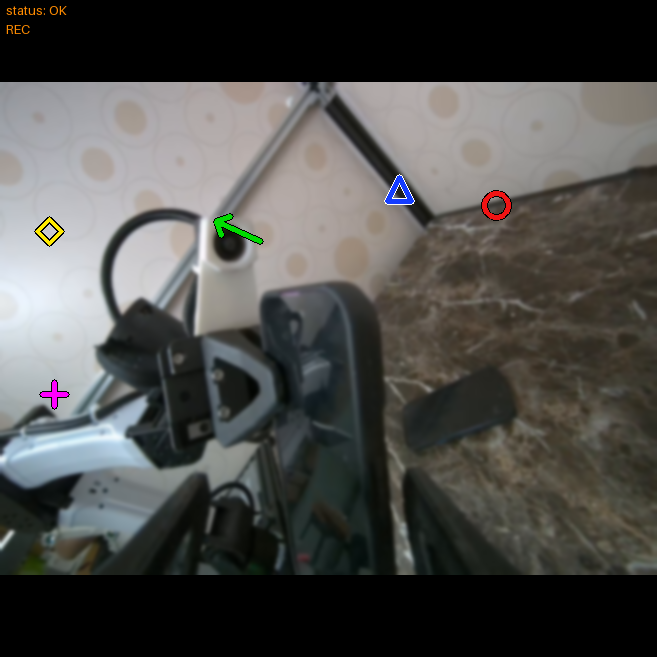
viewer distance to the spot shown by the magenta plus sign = 573 mm
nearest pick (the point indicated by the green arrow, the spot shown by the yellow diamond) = The point indicated by the green arrow
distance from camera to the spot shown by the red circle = 583 mm
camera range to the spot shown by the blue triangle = 751 mm
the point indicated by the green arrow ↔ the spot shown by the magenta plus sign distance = 706 mm
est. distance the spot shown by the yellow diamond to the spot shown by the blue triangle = 811 mm
